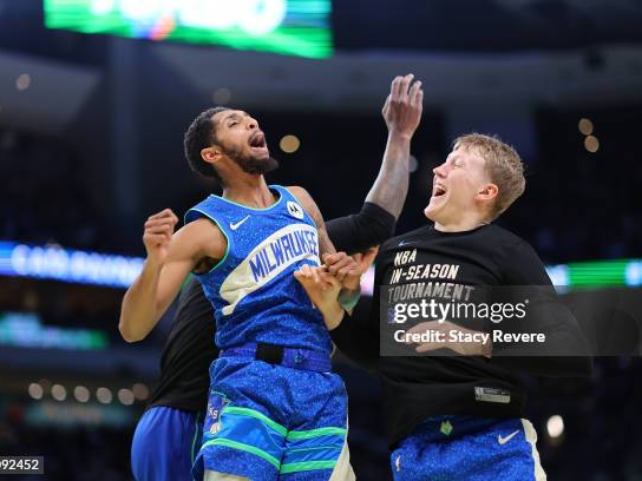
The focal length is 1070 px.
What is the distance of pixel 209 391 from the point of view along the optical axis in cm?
380

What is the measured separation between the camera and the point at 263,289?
3.62 m

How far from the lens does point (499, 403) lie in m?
3.18

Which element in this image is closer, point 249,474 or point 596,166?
point 249,474

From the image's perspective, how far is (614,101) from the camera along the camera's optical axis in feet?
75.6

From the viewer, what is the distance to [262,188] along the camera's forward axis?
395cm

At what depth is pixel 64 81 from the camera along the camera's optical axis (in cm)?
2328

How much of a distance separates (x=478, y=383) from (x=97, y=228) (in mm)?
20459

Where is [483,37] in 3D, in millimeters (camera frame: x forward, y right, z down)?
(23332, 3527, -4424)

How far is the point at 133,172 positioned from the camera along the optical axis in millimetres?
24087

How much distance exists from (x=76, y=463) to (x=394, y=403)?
18340mm

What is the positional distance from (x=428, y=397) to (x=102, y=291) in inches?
832

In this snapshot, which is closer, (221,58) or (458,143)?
(458,143)

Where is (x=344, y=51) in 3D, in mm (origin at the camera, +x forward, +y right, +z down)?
(24222, 519, -4277)

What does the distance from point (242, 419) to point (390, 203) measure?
1.32 metres

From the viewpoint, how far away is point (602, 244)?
21031 millimetres

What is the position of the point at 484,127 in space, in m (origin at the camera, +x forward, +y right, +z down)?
(23.82, 3.63, -2.50)

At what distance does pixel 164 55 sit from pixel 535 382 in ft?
36.7

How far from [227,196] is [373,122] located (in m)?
22.0

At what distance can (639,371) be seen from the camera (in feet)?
63.3

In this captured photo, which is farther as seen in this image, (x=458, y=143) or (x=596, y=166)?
(x=596, y=166)
